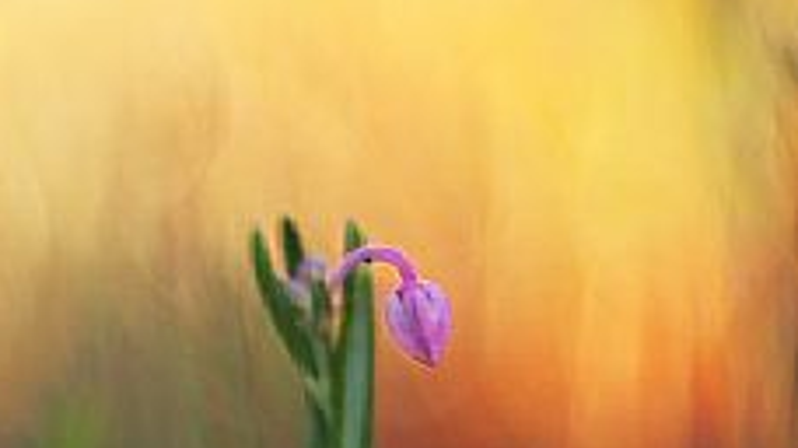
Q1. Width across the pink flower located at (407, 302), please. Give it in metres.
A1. 0.005 m.

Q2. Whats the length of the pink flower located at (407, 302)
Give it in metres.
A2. 0.011 m.

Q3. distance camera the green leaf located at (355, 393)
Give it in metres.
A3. 0.267 m.

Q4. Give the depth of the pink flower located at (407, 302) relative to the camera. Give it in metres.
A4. 0.277 m.

